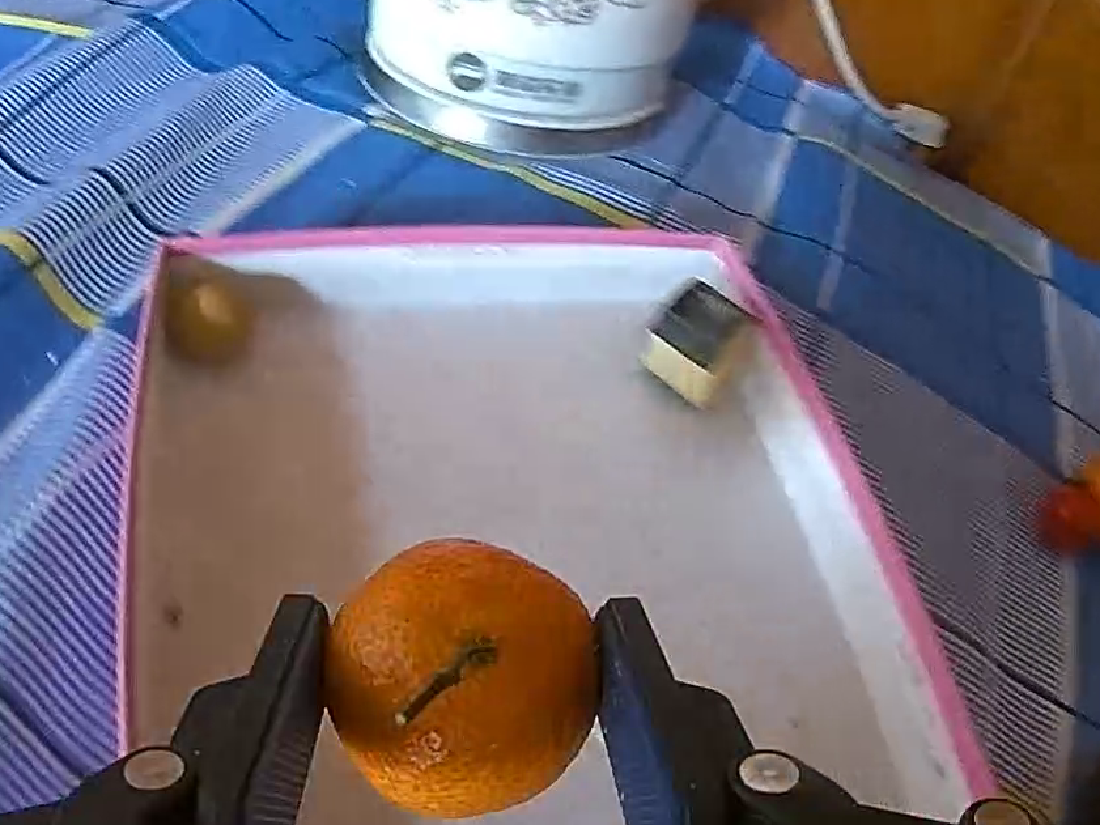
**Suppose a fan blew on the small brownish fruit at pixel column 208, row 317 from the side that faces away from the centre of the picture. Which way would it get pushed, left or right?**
right

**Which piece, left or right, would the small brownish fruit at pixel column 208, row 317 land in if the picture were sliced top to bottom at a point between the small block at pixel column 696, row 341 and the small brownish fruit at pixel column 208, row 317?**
left

